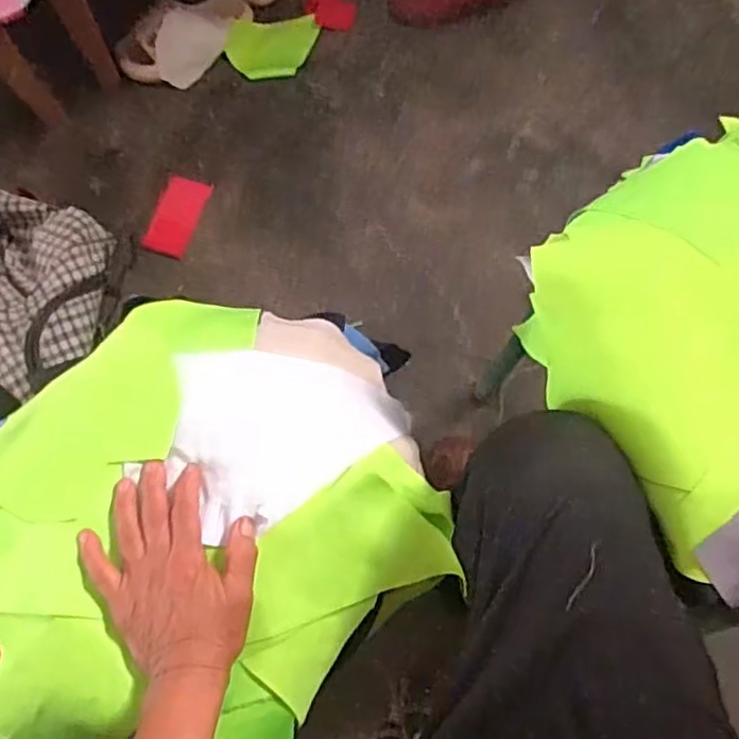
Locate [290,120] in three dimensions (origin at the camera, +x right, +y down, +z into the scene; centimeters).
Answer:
(-12.3, -38.9, 108.1)

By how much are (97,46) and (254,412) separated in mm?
759

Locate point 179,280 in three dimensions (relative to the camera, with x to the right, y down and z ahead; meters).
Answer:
(-0.268, -0.126, 0.982)

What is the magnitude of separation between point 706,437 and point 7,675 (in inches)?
20.22

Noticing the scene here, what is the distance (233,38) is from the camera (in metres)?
1.100

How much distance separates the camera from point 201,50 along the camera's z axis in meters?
1.087

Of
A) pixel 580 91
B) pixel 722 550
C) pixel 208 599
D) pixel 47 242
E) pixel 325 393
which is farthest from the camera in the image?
pixel 580 91

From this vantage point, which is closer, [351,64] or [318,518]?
[318,518]

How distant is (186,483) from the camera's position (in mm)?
531

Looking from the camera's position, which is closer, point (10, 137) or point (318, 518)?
point (318, 518)

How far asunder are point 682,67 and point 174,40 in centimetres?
79.2

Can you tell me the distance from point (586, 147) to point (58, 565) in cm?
89.4

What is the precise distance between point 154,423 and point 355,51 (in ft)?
2.626

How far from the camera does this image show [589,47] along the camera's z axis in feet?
3.590

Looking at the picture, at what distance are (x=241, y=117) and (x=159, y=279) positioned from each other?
0.987 feet

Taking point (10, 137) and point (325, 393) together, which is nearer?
point (325, 393)

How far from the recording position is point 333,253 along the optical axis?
101.4 centimetres

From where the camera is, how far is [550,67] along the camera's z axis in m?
1.084

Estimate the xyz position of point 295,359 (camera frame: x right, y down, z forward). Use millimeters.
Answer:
(-64, -9, 596)

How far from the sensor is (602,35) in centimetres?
110.0

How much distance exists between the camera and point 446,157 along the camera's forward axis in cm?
102.8

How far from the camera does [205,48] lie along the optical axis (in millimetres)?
1090

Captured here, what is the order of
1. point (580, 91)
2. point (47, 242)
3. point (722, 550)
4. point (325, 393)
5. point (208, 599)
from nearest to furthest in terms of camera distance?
point (722, 550) < point (208, 599) < point (325, 393) < point (47, 242) < point (580, 91)
